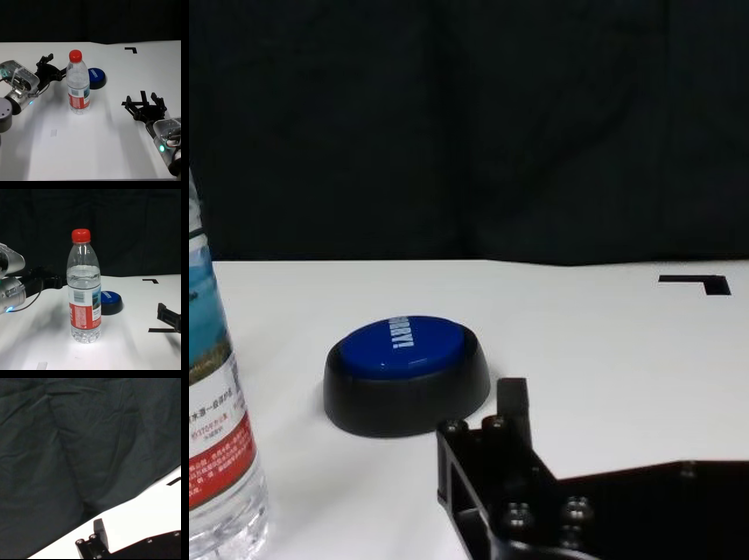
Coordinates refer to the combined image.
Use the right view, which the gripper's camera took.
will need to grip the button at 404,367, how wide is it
Roughly 84 millimetres.
